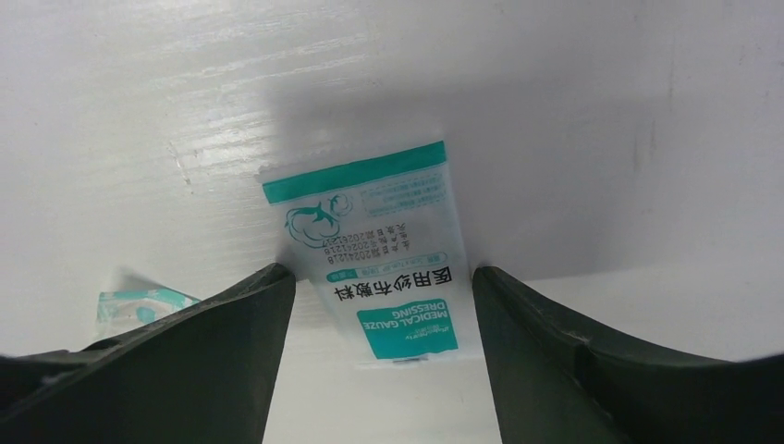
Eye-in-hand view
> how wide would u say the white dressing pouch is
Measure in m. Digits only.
0.058
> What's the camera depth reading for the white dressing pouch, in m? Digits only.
0.135
